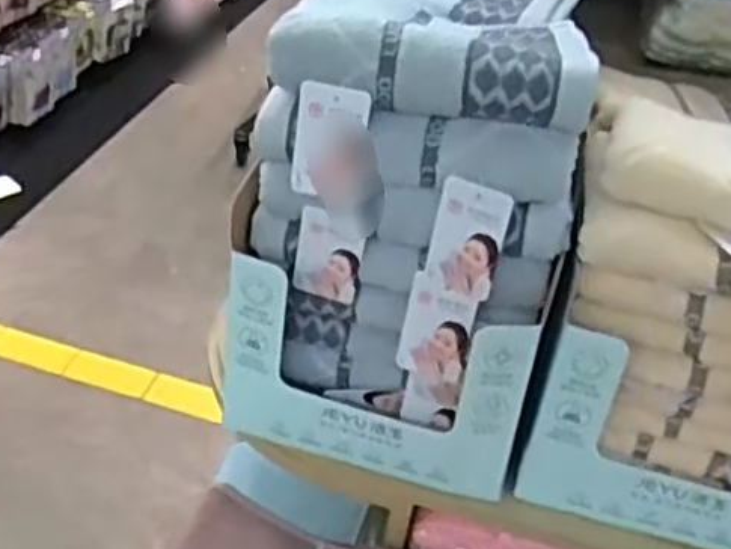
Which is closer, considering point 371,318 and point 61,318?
point 371,318

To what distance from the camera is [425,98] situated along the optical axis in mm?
539

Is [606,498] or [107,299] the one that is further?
[107,299]

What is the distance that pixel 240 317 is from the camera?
24.51 inches

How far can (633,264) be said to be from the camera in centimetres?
56.3

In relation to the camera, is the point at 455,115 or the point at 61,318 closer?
the point at 455,115

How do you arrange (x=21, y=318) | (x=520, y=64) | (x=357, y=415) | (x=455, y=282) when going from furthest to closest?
(x=21, y=318)
(x=357, y=415)
(x=455, y=282)
(x=520, y=64)

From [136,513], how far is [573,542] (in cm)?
153.6

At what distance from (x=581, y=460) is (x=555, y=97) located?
24.5cm

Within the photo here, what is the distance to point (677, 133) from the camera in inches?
22.67

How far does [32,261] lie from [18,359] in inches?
16.01

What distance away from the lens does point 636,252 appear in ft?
1.837

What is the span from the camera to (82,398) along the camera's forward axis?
2.118 m

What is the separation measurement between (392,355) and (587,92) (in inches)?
8.36

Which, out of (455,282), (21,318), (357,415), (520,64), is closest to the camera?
(520,64)

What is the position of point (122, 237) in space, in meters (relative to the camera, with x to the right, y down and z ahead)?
(-0.700, -0.107, 2.766)

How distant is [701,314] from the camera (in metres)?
0.562

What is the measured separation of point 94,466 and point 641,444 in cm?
163.2

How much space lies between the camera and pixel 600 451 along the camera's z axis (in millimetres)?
622

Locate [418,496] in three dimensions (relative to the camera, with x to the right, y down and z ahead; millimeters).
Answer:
(37, 157, 684)

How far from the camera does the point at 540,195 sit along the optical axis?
0.554 m

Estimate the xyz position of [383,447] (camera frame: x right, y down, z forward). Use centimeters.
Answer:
(1.2, 11.5, 64.6)

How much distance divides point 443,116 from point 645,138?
119 millimetres
